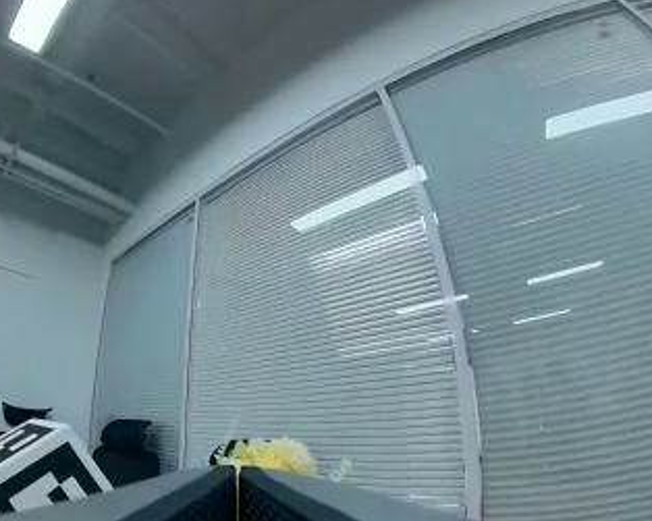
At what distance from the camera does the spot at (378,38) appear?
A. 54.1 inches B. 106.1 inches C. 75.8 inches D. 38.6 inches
A.
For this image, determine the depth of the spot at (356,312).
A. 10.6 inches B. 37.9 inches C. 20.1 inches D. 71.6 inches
B.
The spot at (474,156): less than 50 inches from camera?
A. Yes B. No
A.
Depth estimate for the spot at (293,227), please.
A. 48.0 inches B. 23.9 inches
A.
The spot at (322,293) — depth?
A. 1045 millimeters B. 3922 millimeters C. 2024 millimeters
A.
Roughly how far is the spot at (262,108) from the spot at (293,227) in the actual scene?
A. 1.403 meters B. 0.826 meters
B.
